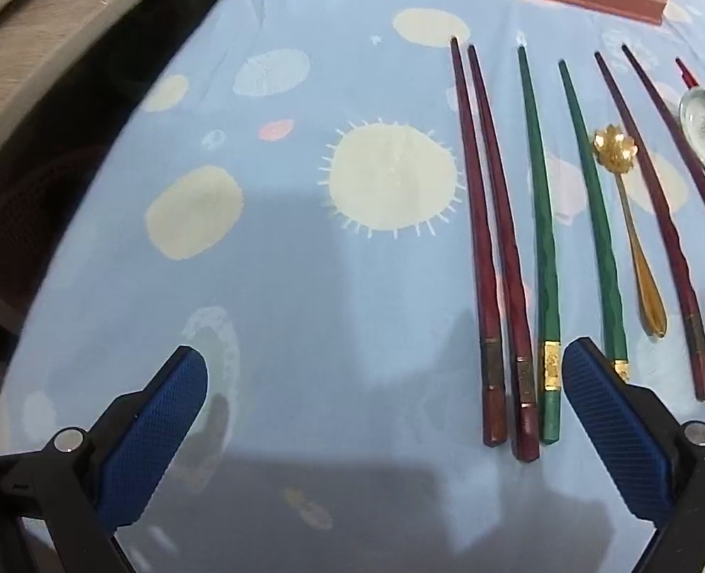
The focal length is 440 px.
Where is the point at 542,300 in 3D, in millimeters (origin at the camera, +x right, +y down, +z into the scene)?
(78, 8, 168)

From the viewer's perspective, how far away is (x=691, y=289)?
0.162 m

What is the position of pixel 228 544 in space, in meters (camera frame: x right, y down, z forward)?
(-0.045, 0.094, 0.133)

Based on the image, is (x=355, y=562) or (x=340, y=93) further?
(x=340, y=93)

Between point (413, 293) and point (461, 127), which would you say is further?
point (461, 127)

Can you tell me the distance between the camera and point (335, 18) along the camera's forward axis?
26.0 centimetres

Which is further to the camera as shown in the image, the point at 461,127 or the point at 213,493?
the point at 461,127

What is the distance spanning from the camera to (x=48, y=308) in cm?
17.6

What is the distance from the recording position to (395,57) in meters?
0.238

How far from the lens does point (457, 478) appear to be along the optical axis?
14.2 cm

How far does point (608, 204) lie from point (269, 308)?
6.62 inches

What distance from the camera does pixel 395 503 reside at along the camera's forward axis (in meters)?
0.139

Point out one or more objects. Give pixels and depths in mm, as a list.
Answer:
- gold spoon (647,295): 164 mm
- tabletop (310,62): 238 mm
- green chopsticks (544,240): 181 mm

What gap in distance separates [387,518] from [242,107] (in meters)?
0.212

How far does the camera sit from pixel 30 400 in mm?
157

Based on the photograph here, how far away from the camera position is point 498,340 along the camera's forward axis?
0.162 m

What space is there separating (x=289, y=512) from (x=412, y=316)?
0.088 meters

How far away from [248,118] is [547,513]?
0.232 metres
